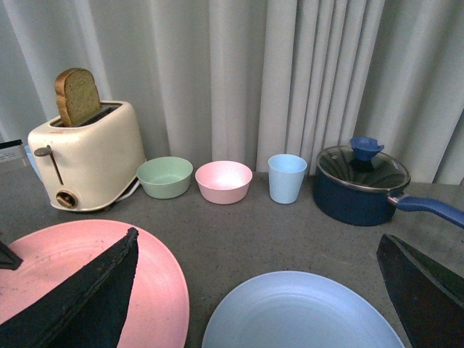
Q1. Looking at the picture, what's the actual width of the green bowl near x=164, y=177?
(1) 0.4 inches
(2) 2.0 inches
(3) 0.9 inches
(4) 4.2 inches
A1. 4

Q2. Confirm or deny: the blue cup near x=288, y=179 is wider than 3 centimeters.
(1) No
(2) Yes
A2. 2

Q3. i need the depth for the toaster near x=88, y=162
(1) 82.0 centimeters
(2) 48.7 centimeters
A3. 2

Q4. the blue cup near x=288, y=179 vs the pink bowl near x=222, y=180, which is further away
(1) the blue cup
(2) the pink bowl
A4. 2

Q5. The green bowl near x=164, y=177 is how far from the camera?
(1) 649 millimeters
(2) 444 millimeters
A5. 1

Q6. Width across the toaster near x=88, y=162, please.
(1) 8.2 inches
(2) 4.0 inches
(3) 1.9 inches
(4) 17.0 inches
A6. 1

